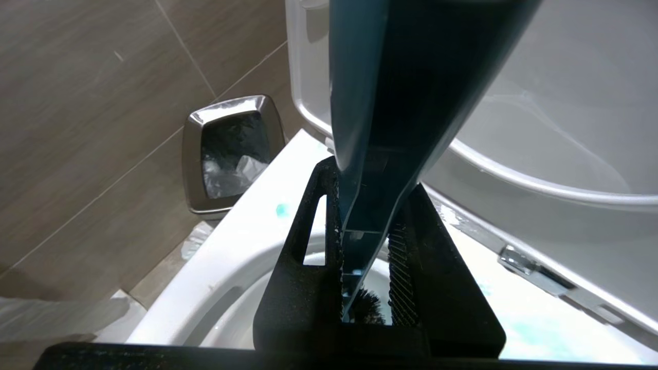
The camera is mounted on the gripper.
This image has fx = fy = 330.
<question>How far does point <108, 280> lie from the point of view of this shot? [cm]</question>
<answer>72.1</answer>
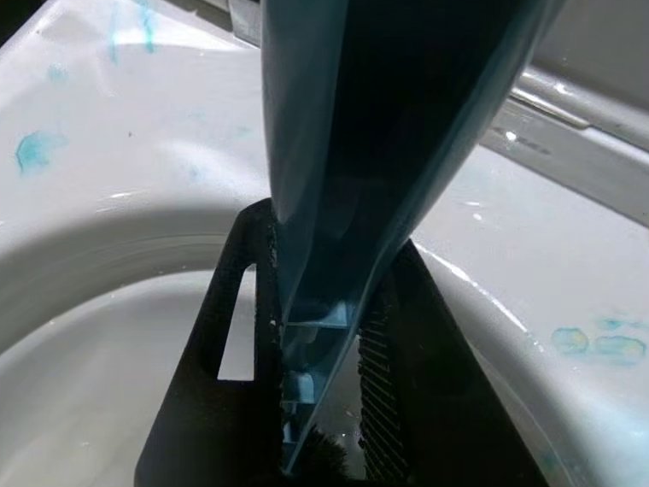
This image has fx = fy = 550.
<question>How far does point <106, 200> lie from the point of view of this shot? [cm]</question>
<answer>19.8</answer>
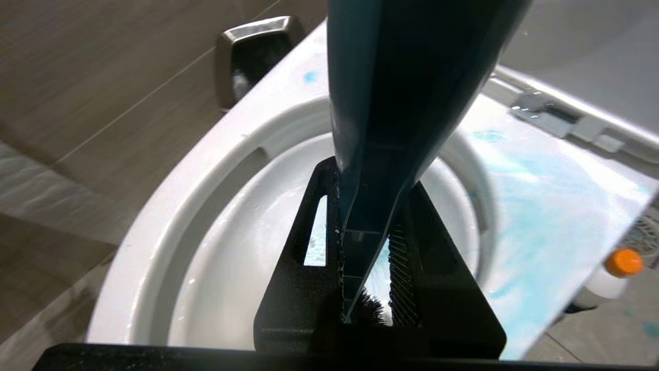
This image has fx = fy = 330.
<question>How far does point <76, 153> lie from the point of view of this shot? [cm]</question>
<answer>61.4</answer>
